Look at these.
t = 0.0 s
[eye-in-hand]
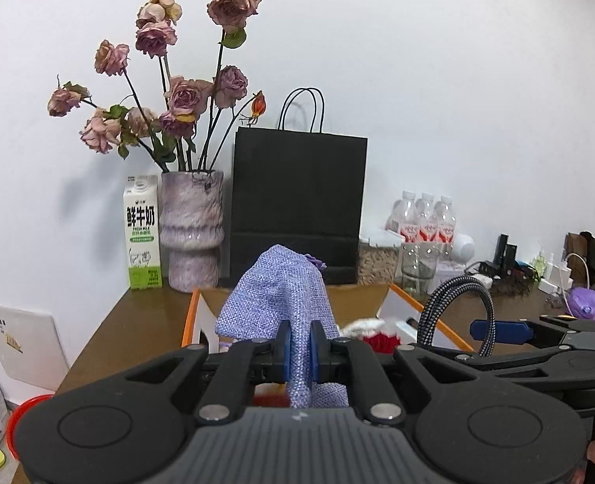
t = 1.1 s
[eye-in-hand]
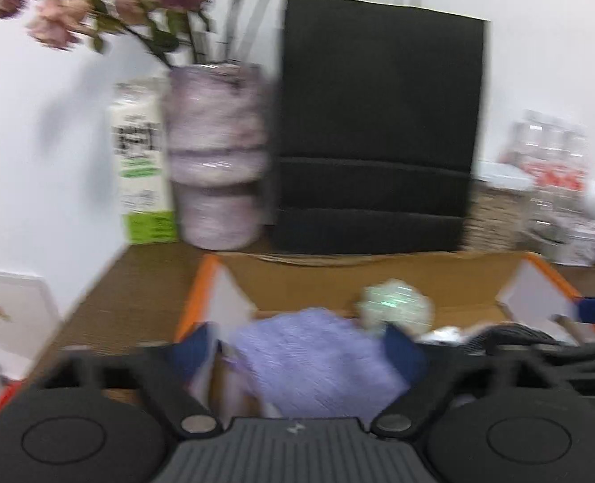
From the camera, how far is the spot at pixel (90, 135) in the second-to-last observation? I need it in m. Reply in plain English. The spot at pixel (90, 135) in the second-to-last observation has a depth from the camera of 0.352 m.
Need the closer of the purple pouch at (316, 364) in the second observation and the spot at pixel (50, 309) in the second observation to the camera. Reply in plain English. The nearer to the camera, of the purple pouch at (316, 364) in the second observation and the spot at pixel (50, 309) in the second observation, is the purple pouch at (316, 364) in the second observation.
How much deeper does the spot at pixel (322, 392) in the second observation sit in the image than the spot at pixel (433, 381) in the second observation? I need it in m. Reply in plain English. Depth-wise, the spot at pixel (322, 392) in the second observation exceeds the spot at pixel (433, 381) in the second observation by 0.099 m.
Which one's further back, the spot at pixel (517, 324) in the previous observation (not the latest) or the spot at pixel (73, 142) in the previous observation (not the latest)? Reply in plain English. Between the spot at pixel (517, 324) in the previous observation (not the latest) and the spot at pixel (73, 142) in the previous observation (not the latest), the one lying at greater depth is the spot at pixel (73, 142) in the previous observation (not the latest).
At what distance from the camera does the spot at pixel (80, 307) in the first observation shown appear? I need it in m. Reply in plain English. The range from the camera to the spot at pixel (80, 307) in the first observation shown is 0.648 m.
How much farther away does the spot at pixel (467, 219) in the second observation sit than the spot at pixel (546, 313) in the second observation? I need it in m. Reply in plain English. Relative to the spot at pixel (546, 313) in the second observation, the spot at pixel (467, 219) in the second observation is further back by 0.162 m.
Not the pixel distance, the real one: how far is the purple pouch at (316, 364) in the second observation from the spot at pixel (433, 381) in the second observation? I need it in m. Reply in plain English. The direct distance between the purple pouch at (316, 364) in the second observation and the spot at pixel (433, 381) in the second observation works out to 0.134 m.
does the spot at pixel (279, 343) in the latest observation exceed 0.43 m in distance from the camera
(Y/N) N.
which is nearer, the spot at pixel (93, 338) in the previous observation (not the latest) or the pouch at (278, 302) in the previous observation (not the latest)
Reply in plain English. Between the spot at pixel (93, 338) in the previous observation (not the latest) and the pouch at (278, 302) in the previous observation (not the latest), the one closer to the camera is the pouch at (278, 302) in the previous observation (not the latest).
